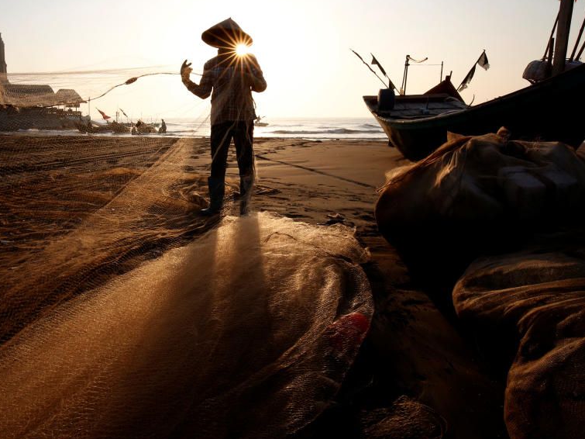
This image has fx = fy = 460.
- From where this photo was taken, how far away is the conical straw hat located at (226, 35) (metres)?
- 4.241 m
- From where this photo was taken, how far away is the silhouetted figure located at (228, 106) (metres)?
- 4.199 m
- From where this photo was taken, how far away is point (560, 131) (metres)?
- 5.676 m
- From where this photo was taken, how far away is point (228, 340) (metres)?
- 1.926 m
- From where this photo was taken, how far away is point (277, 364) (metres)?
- 1.837 m
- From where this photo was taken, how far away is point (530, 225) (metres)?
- 2.342 m
